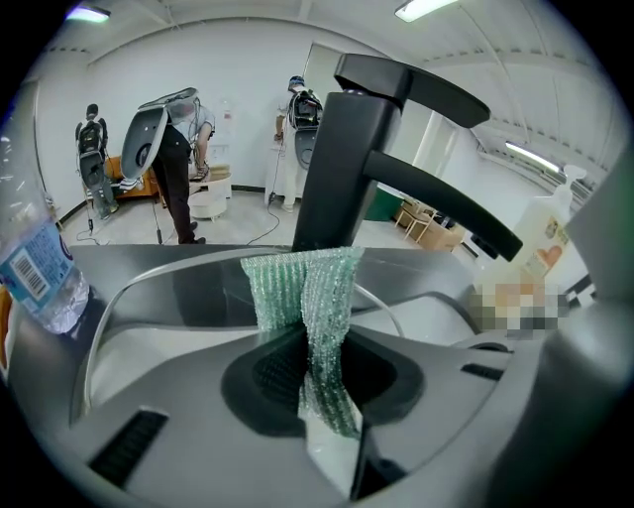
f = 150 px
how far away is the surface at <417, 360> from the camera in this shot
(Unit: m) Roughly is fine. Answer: 0.05
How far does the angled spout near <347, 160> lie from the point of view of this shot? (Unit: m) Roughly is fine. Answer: 0.08
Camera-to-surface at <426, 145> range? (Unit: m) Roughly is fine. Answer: 2.28
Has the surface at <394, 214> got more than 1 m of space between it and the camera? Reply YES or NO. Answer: YES.
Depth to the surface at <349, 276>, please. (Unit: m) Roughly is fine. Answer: 0.08
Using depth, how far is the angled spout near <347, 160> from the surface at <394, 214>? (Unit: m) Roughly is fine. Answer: 2.84
